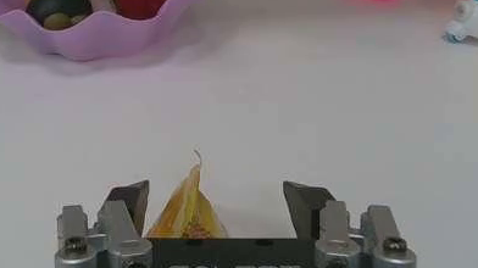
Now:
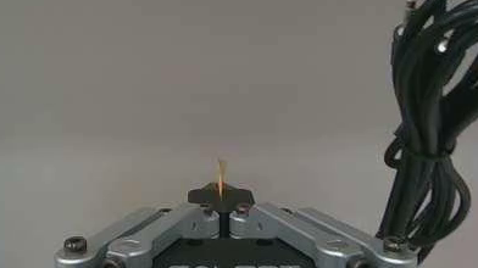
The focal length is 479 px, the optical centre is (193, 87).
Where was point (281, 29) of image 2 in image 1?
out of view
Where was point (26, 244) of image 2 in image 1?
out of view
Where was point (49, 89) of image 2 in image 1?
out of view
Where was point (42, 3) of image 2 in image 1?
out of view
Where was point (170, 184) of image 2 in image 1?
out of view
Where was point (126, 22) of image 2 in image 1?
out of view
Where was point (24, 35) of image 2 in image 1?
out of view
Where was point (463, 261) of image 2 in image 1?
out of view
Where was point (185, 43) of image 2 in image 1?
out of view
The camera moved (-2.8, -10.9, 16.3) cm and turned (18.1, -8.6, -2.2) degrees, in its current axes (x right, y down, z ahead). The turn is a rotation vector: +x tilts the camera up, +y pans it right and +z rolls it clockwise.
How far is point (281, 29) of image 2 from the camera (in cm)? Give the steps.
In image 1: out of view, so can't triangulate
Estimated depth ~ 40.1 cm
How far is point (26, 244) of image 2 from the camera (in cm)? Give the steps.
In image 1: out of view, so can't triangulate
Estimated depth ~ 44.0 cm
